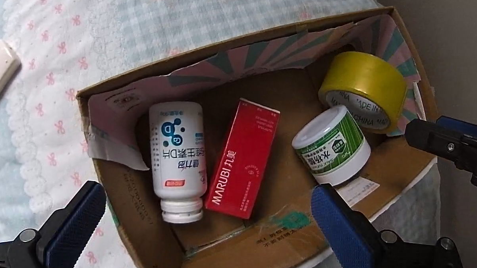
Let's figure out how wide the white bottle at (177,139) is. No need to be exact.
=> 5 centimeters
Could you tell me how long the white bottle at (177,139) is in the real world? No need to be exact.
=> 11 centimeters
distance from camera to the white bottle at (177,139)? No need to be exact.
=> 20 centimeters
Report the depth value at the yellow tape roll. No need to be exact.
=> 19 centimeters
